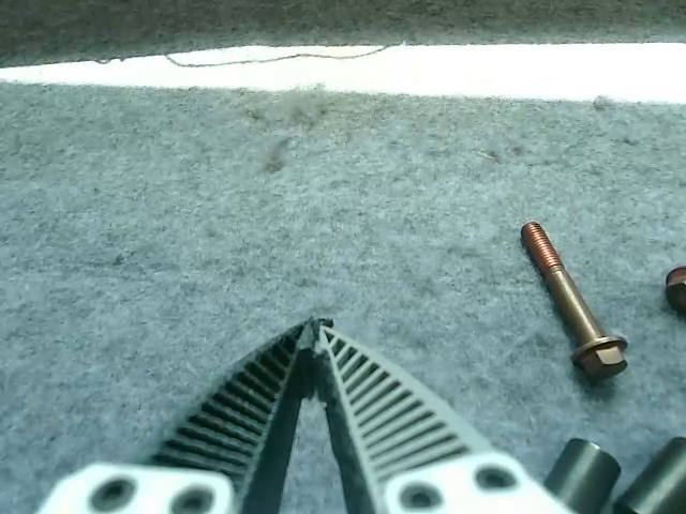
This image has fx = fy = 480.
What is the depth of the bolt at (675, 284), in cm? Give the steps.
Real size ≈ 1.8 cm
Endpoints: (675, 268), (675, 310)
Size in pixels = 310 − 268 = 42 px
Depth = focal length × real size ÷ size in pixels = 480 × 1.8 ÷ 42 = 20.6 cm
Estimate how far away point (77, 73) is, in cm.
33.8
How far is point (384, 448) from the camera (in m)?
0.083
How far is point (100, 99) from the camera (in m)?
0.319
